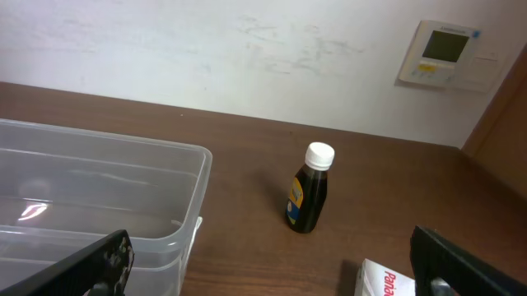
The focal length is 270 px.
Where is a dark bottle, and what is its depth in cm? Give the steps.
Position in the image: (306, 201)
Endpoints: (293, 182), (326, 192)
Size in pixels = √((326 − 293)² + (192 − 182)²) = 34 px
Real size ≈ 3.9 cm
Depth = focal length × real size ÷ size in pixels = 270 × 3.9 ÷ 34 = 31.0 cm
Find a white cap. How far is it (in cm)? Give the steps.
Position in the image: (321, 152)
Endpoints: (306, 152), (332, 160)
Size in pixels = √((332 − 306)² + (160 − 152)²) = 27 px
Real size ≈ 2.9 cm
Depth = focal length × real size ÷ size in pixels = 270 × 2.9 ÷ 27 = 29.0 cm
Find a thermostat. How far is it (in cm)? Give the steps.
Position in the image: (440, 56)
Endpoints: (431, 84), (447, 24)
Size in pixels = √((447 − 431)² + (84 − 24)²) = 62 px
Real size ≈ 12.8 cm
Depth = focal length × real size ÷ size in pixels = 270 × 12.8 ÷ 62 = 55.7 cm
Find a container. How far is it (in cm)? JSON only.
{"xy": [92, 183], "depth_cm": 29.6}
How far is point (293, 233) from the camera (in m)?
0.33
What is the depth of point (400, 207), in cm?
42.6
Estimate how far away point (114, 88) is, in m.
0.60
